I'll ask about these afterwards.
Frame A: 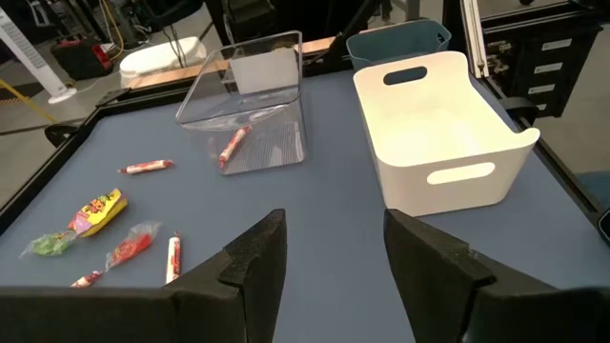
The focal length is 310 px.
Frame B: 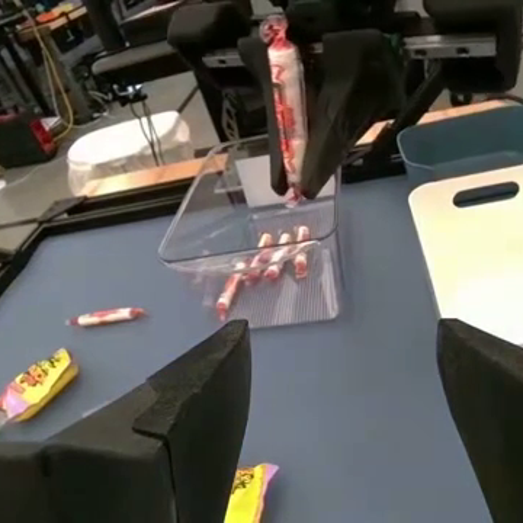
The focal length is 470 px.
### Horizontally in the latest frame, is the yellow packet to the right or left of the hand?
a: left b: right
a

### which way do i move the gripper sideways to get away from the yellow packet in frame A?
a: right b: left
a

